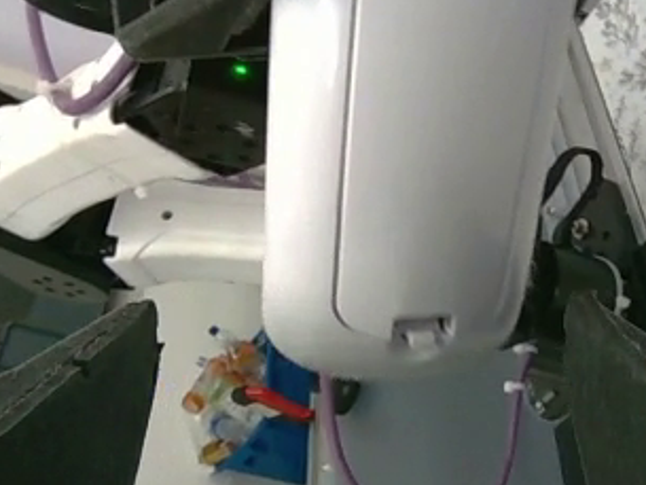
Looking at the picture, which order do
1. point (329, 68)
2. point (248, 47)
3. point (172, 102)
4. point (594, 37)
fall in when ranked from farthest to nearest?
point (594, 37) → point (172, 102) → point (248, 47) → point (329, 68)

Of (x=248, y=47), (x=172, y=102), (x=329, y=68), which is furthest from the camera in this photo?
(x=172, y=102)

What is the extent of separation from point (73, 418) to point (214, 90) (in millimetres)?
204

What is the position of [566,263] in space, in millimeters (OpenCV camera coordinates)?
(150, 13, 505)

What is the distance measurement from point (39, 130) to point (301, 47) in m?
0.321

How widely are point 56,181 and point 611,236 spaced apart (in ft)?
1.144

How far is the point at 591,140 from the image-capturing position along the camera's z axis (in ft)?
2.030

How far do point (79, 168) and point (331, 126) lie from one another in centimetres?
30.8

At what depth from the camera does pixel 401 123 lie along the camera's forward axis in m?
0.122

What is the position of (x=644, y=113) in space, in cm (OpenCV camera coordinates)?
(22.4, -9.0, 56.3)

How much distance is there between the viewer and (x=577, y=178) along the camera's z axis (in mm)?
610

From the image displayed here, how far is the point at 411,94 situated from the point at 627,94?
52.1cm

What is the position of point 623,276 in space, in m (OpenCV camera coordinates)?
(0.192, 0.021, 0.521)

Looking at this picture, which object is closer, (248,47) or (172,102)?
(248,47)

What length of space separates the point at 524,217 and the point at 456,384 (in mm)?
602

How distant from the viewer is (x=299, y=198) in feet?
0.427

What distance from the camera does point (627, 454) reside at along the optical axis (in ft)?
0.368

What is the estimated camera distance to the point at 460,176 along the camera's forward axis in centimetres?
12.6

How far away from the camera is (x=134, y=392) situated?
0.440ft

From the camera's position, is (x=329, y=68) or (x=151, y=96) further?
(x=151, y=96)

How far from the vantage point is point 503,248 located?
0.132m

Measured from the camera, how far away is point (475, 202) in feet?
0.420

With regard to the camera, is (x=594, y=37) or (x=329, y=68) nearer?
(x=329, y=68)
